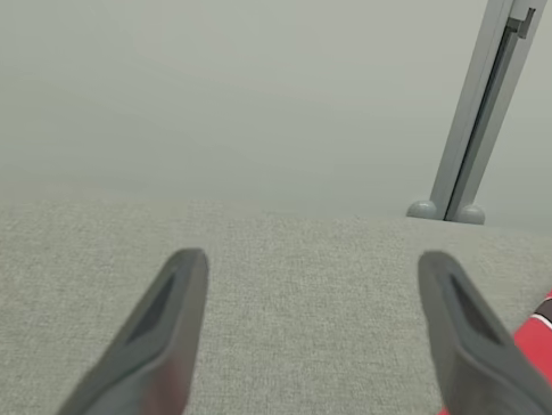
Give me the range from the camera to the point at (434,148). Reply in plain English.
From the lens, the point at (434,148) is about 71.9 centimetres away.
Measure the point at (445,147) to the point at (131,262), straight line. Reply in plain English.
In the real scene, the point at (445,147) and the point at (131,262) are separated by 49.5 centimetres, point to point.
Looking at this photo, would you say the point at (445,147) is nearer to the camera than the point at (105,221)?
no
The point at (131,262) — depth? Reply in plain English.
Along the camera's viewing axis, the point at (131,262) is 34.6 centimetres out.
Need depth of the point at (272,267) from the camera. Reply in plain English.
The estimated depth of the point at (272,267) from the camera is 35.5 centimetres.
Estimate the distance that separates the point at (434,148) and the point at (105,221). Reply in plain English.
distance from the point at (434,148) to the point at (105,221) is roughly 46.6 centimetres
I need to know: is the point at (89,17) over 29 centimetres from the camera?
yes
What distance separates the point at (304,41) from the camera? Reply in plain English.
The estimated depth of the point at (304,41) from the camera is 65.6 centimetres.
